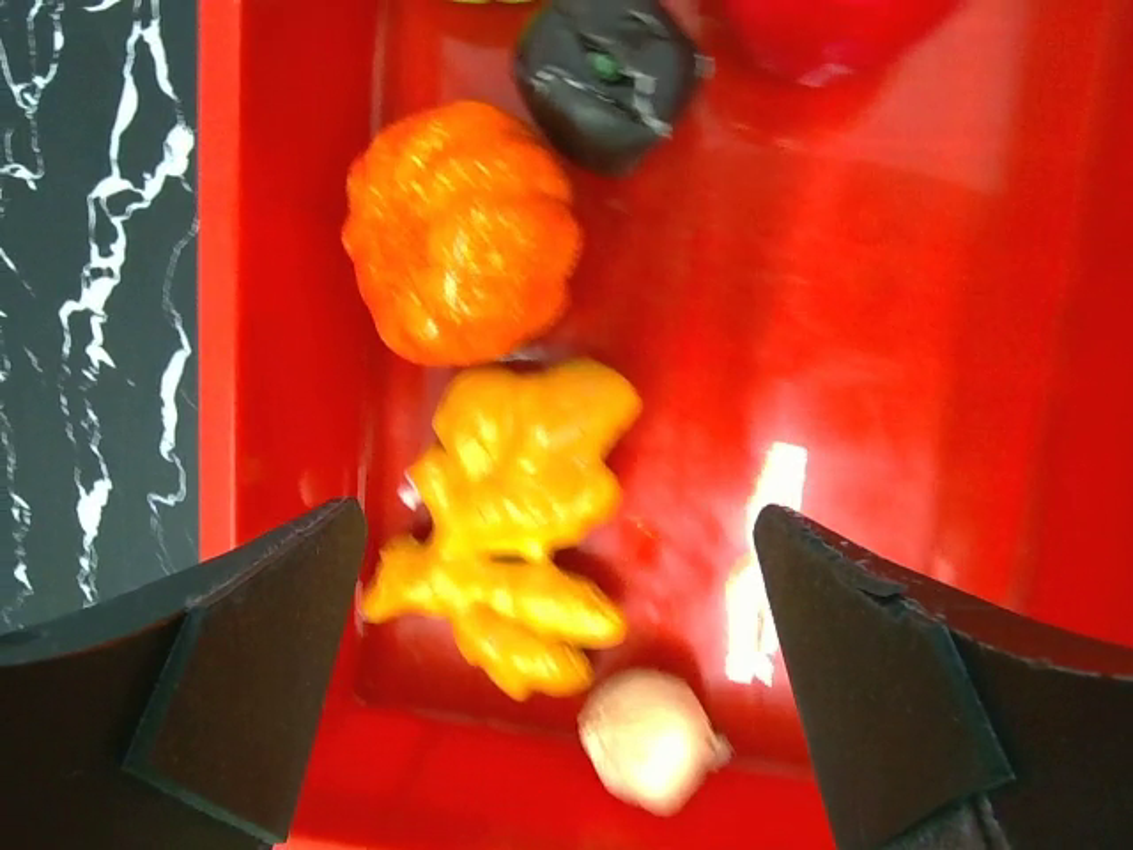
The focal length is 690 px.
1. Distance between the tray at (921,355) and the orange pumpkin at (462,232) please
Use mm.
About 166 mm.
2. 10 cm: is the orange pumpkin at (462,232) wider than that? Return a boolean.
false
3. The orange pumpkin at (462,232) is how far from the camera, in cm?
19.7 cm.
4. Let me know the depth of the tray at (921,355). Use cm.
Roughly 24.5 cm from the viewpoint.
